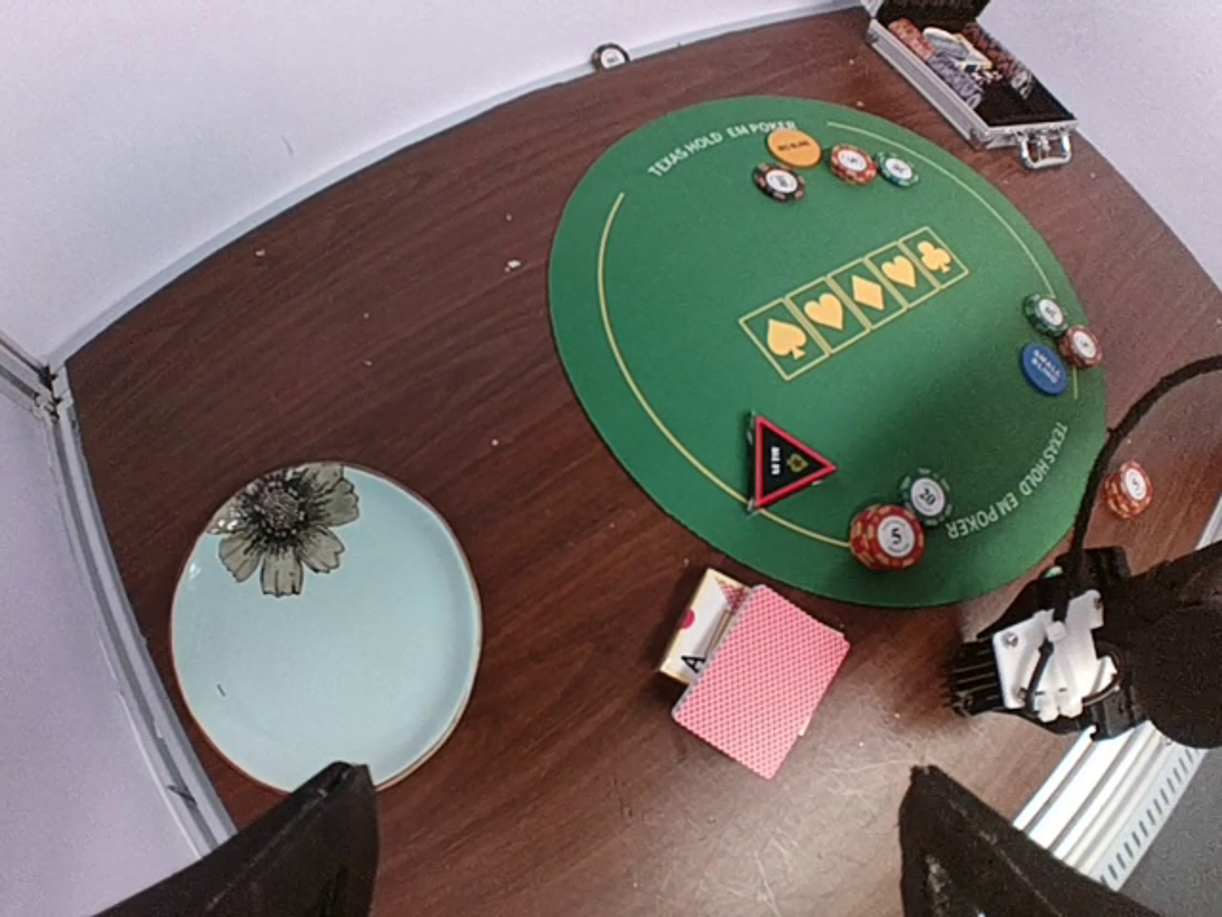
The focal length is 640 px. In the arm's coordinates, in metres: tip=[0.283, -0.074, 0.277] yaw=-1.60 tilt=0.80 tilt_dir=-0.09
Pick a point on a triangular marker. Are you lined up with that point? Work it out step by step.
Triangular marker: pixel (791, 467)
Where the gripper would land if it went straight down: (604, 745)
Offset right in the image ≈ 0.114 m
Offset up in the image ≈ 0.167 m
Image right, in the arm's axes = (cos(yaw), sin(yaw)) = (cos(-1.60), sin(-1.60)) = (-0.029, -1.000)
Image up, in the arm's axes = (-sin(yaw), cos(yaw)) = (1.000, -0.029)
Move = offset right × image right + offset up × image up = 0.114 × (-0.029, -1.000) + 0.167 × (1.000, -0.029) = (0.164, -0.119) m
New position = tip + move = (0.283, -0.074) + (0.164, -0.119) = (0.447, -0.193) m
Distance to move = √(0.164² + (-0.119)²) = 0.203 m
Lined up (within 0.02 m)? 0.203 ≥ 0.02, so no
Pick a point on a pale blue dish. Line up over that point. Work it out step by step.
Pale blue dish: pixel (350, 669)
Where the gripper would land if it went straight down: (604, 745)
Offset right in the image ≈ -0.147 m
Offset up in the image ≈ 0.036 m
Image right, in the arm's axes = (cos(yaw), sin(yaw)) = (cos(-1.60), sin(-1.60)) = (-0.029, -1.000)
Image up, in the arm's axes = (-sin(yaw), cos(yaw)) = (1.000, -0.029)
Move = offset right × image right + offset up × image up = -0.147 × (-0.029, -1.000) + 0.036 × (1.000, -0.029) = (0.040, 0.146) m
New position = tip + move = (0.283, -0.074) + (0.040, 0.146) = (0.323, 0.072) m
Distance to move = √(0.040² + 0.146²) = 0.151 m
Lined up before the move (within 0.02 m)? 0.151 ≥ 0.02, so no
